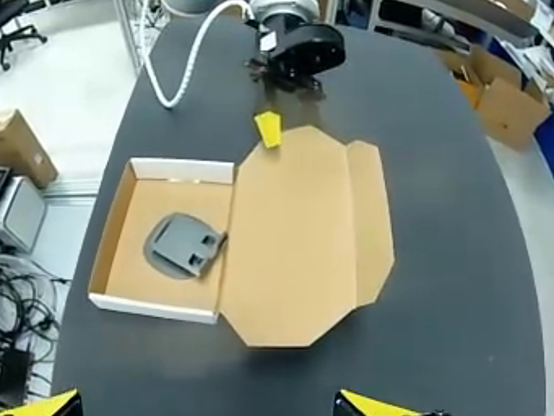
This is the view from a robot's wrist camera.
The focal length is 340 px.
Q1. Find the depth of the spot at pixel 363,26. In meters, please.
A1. Estimated at 2.127 meters.

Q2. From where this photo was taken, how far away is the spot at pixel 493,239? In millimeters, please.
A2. Looks like 480 millimeters.

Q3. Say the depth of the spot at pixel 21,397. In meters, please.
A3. 0.747 meters, roughly.

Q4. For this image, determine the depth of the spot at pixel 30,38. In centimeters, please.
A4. Estimated at 207.7 centimeters.

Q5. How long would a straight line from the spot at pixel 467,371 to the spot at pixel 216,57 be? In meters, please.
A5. Looks like 0.683 meters.

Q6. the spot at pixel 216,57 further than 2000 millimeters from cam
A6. No

